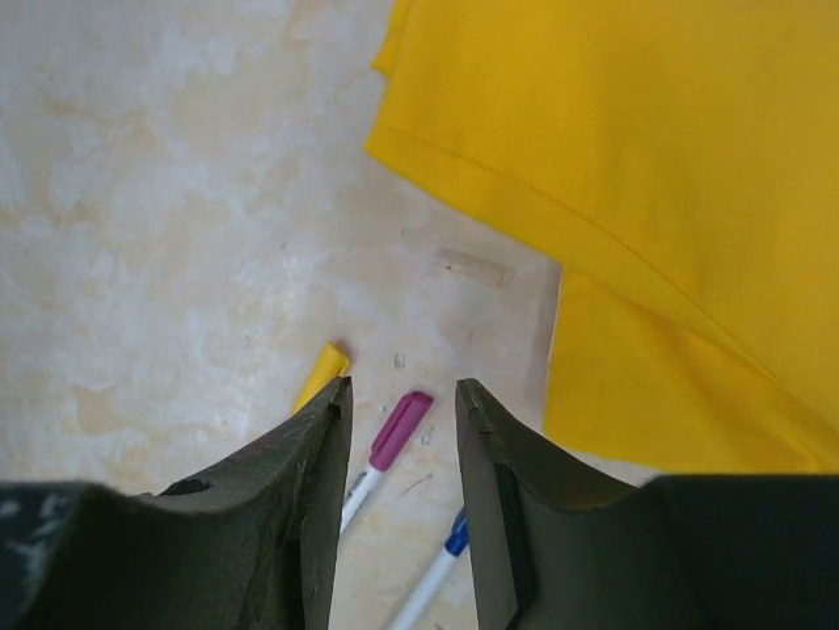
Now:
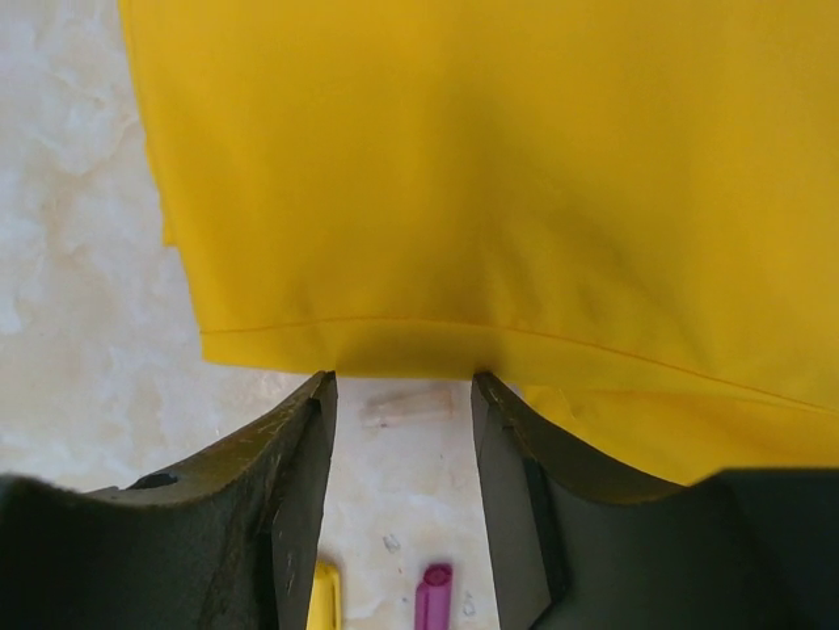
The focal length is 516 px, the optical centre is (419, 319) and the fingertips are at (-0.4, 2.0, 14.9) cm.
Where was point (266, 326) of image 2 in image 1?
[429, 141]
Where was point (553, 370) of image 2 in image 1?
[596, 265]
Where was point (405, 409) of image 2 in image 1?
[468, 265]
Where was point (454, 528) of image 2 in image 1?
[450, 372]
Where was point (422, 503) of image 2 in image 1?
[438, 343]
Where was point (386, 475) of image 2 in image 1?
[425, 309]
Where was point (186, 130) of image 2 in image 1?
out of view
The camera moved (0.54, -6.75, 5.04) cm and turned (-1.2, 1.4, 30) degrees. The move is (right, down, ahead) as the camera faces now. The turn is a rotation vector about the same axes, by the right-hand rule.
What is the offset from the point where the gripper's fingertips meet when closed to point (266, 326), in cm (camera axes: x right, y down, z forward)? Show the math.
Same point in image 1: (429, 141)
Lens distortion: small
Corrected for the turn = (429, 141) rotated by (1.2, -1.4, -30) degrees = (323, 151)
Shift in y = 151 - 326 = -175 px
Pixels from centre = 151 - 319 = -168 px
Depth = (focal length * move down - pixels from centre * move ahead) / shift = (516 * (-6.75) - (-168) * 5.04) / (-175) = (-3483 - (-846.72)) / (-175) = -2636.28 / (-175) = 15.1 cm
Right of the camera = (x - centre x) * depth / focal length = (266 - 419) * 15.1 / 516 = -4.5 cm
Down from the camera = (y - centre y) * depth / focal length = (326 - 319) * 15.1 / 516 = 0.2 cm
From the fingertips = (right, down, depth) - fingertips = (-4.5, 0.2, 15.1) - (-0.4, 2.0, 14.9) = (-4.1, -1.8, 0.2) cm
Would closing now pinch that exact spot? maybe
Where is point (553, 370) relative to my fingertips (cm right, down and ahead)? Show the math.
Same point in image 1: (596, 265)
Lens distortion: small
Corrected for the turn = (596, 265) rotated by (1.2, -1.4, -30) degrees = (530, 177)
Shift in y = 177 - 370 = -193 px
Pixels from centre = 177 - 319 = -142 px
Depth = (focal length * move down - pixels from centre * move ahead) / shift = (516 * (-6.75) - (-142) * 5.04) / (-193) = (-3483 - (-715.68)) / (-193) = -2767.32 / (-193) = 14.3 cm
Right of the camera = (x - centre x) * depth / focal length = (553 - 419) * 14.3 / 516 = 3.7 cm
Down from the camera = (y - centre y) * depth / focal length = (370 - 319) * 14.3 / 516 = 1.4 cm
From the fingertips = (right, down, depth) - fingertips = (3.7, 1.4, 14.3) - (-0.4, 2.0, 14.9) = (4.1, -0.6, -0.6) cm
Would closing now pinch that exact spot? maybe
